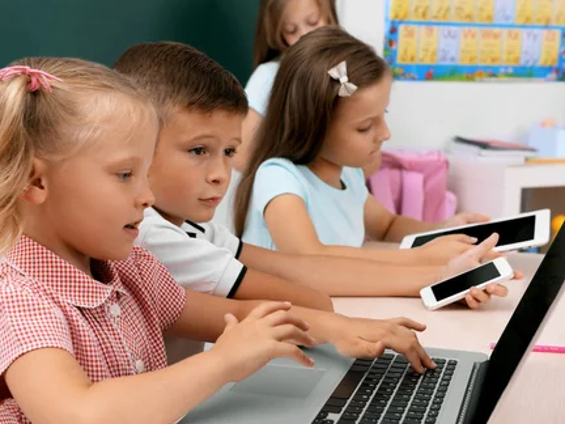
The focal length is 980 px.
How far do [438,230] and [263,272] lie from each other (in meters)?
0.51

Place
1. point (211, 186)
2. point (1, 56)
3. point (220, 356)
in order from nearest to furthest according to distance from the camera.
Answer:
point (220, 356), point (211, 186), point (1, 56)

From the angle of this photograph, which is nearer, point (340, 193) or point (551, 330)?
point (551, 330)

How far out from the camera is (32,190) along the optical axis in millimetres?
1024

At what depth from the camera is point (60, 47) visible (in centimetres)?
263

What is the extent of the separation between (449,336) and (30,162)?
64 centimetres

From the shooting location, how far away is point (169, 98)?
135 centimetres

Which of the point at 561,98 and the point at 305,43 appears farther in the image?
the point at 561,98

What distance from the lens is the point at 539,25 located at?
3.56 meters

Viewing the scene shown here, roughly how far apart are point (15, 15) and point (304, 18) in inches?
31.7

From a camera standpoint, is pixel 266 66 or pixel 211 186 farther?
pixel 266 66

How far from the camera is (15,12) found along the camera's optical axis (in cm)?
255

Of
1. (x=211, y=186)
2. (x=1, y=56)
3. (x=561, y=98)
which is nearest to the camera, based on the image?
(x=211, y=186)

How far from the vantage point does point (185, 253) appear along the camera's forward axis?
1.39 m

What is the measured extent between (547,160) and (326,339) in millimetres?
2133

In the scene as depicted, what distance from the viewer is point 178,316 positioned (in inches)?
49.8

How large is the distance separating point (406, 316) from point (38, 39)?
1528 millimetres

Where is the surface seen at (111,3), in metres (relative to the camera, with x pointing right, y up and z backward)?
(-0.47, 0.58, -2.69)

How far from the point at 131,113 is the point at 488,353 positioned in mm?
553

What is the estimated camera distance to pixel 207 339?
1.31 m

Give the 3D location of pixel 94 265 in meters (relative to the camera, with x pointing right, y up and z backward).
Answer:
(-0.22, -0.06, -1.16)

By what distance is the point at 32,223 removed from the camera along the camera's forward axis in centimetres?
105

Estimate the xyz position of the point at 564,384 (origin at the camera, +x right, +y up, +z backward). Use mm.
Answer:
(325, -198, -1137)
